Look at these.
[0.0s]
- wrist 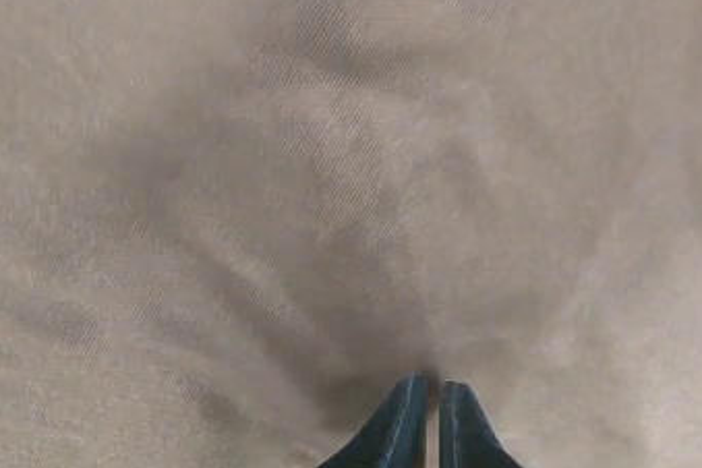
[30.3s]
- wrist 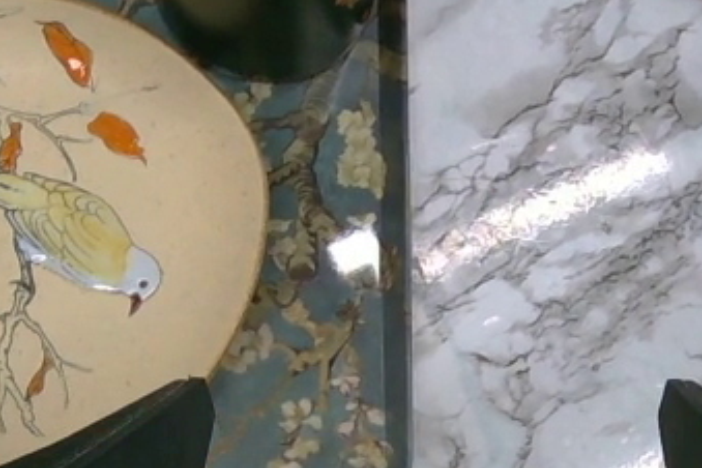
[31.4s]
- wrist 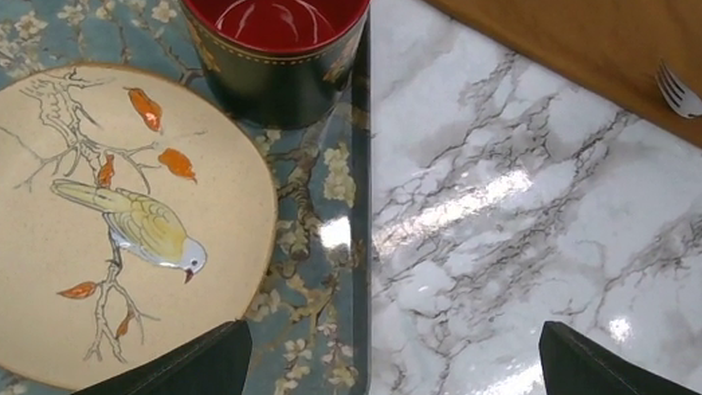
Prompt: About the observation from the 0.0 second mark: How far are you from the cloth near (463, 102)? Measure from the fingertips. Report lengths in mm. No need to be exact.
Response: 53 mm

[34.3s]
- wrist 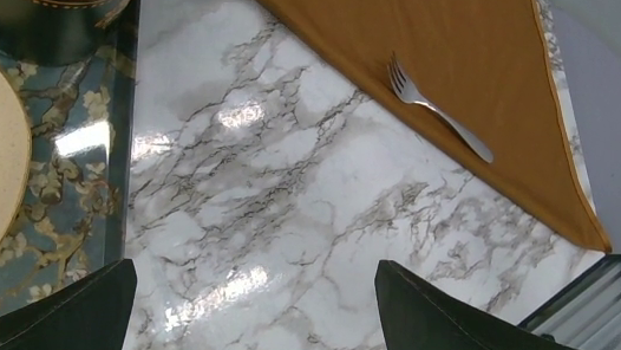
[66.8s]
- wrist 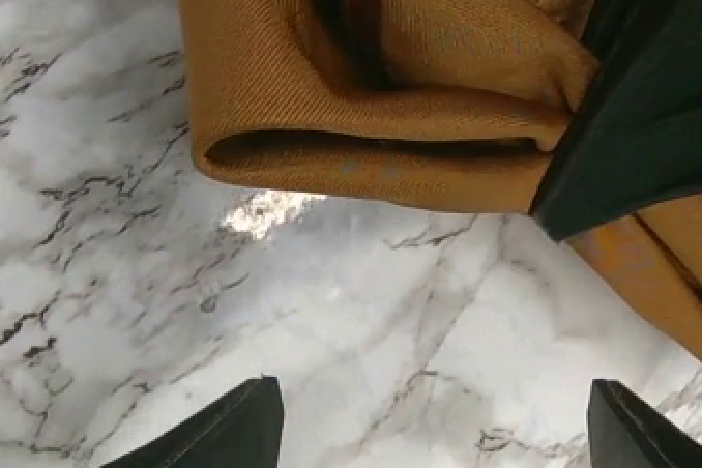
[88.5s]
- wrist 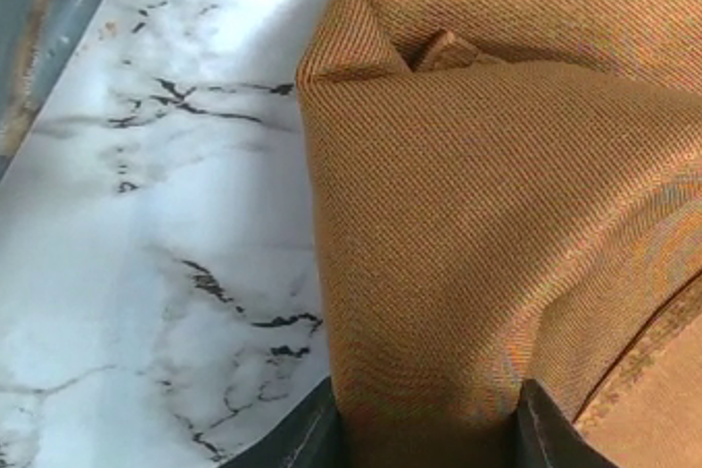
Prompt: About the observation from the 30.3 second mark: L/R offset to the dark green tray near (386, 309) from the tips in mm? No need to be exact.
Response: 31 mm left

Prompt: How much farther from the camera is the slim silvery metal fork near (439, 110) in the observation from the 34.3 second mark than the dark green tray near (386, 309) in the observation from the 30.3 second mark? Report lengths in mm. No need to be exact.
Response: 112 mm

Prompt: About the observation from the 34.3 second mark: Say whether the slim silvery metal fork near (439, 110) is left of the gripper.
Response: no

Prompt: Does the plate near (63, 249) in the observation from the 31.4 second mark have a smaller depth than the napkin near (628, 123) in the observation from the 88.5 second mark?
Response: no

